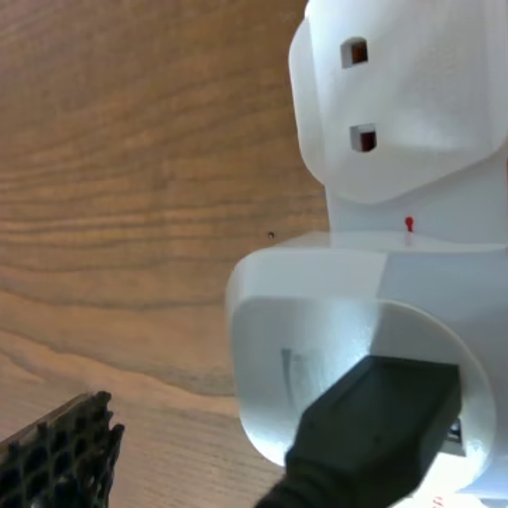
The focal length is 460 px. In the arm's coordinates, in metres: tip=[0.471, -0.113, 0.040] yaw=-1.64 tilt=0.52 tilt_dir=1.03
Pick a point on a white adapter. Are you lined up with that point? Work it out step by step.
White adapter: at (467, 96)
Going straight down, the gripper lands at: (319, 420)
Offset right in the picture ~ 0.023 m
Offset up in the picture ~ 0.065 m
Picture right, in the arm's axes = (cos(yaw), sin(yaw)) = (cos(-1.64), sin(-1.64)) = (-0.069, -0.998)
Picture up, in the arm's axes = (-sin(yaw), cos(yaw)) = (0.998, -0.069)
Move = offset right * picture right + offset up * picture up = 0.023 * (-0.069, -0.998) + 0.065 * (0.998, -0.069) = (0.063, -0.027) m
Target = tip + move = (0.471, -0.113) + (0.063, -0.027) = (0.534, -0.140) m
Distance to move = sqrt(0.063**2 + (-0.027)**2) = 0.069 m
Lined up (within 0.02 m)? 0.069 >= 0.02, so no
